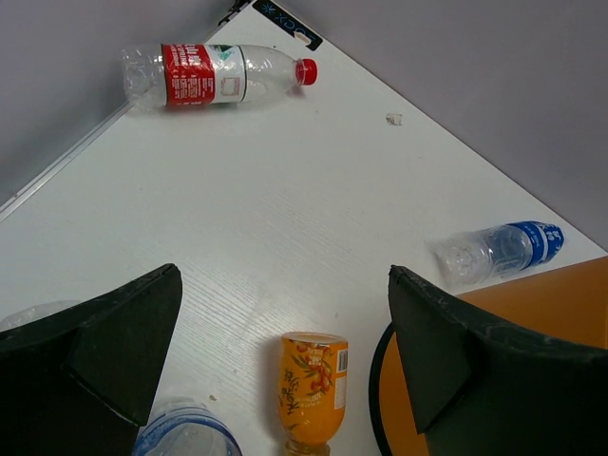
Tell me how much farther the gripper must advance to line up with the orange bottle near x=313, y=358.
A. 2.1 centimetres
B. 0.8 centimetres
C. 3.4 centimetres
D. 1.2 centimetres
C
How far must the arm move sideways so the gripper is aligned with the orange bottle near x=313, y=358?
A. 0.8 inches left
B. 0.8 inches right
B
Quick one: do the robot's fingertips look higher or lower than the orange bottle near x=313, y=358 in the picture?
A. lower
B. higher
B
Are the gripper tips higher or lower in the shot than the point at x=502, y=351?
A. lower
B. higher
B
